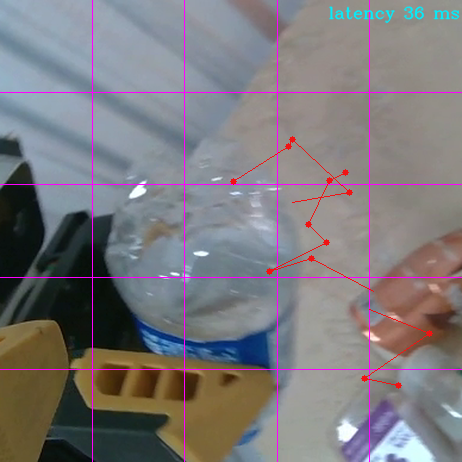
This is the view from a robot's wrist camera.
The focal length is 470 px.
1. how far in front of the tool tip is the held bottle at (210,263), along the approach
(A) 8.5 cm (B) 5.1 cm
B
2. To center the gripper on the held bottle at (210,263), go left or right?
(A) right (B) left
B
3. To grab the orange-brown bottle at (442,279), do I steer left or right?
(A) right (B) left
A
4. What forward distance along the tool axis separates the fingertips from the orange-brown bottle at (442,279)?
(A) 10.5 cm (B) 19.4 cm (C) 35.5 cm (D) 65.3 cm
B
